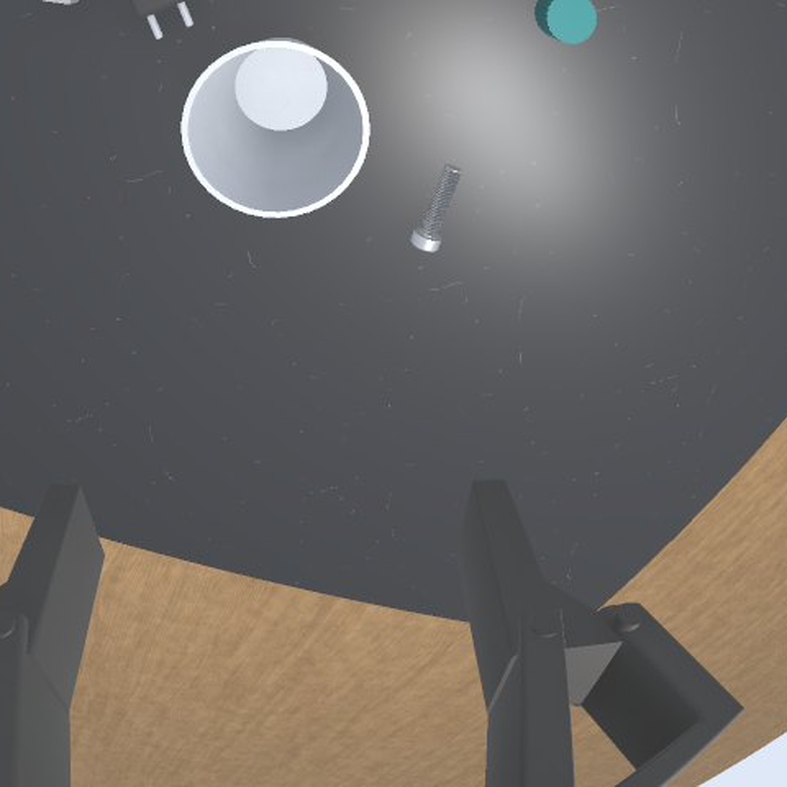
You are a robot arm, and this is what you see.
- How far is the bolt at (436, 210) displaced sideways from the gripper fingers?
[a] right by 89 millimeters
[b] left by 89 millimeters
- [a] right by 89 millimeters
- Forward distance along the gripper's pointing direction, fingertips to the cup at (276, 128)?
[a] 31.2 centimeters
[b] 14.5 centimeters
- [a] 31.2 centimeters
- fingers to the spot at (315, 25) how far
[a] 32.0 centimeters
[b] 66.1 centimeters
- [a] 32.0 centimeters
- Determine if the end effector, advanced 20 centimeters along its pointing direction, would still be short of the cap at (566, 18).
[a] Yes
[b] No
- [a] Yes
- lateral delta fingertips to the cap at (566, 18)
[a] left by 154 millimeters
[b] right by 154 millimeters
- [b] right by 154 millimeters
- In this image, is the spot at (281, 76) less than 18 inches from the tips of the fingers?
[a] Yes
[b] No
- [a] Yes
